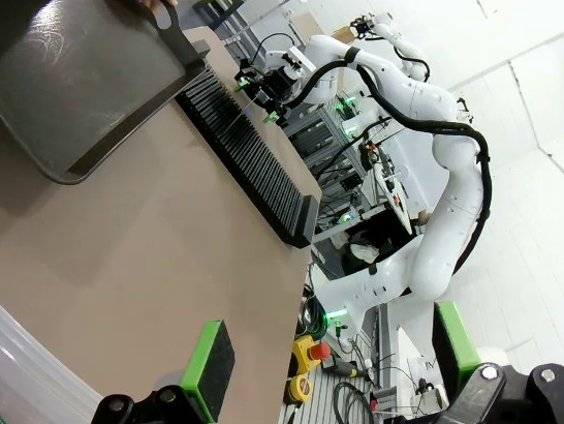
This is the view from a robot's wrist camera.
is the tray at (67, 63) nearer to camera compared to pixel (388, 168)

yes

Which object lies further away from the lens, pixel (165, 94) or pixel (9, 297)?

pixel (165, 94)

In three-dimensional space, how far apart are the tray at (67, 63) and pixel (388, 168)? I need it in inches.

100.2 inches

quick check: pixel (14, 309) or pixel (69, 89) closer to cam?

pixel (14, 309)

Estimate how far from the lens pixel (453, 134) is. I need it in inches.

29.4 inches

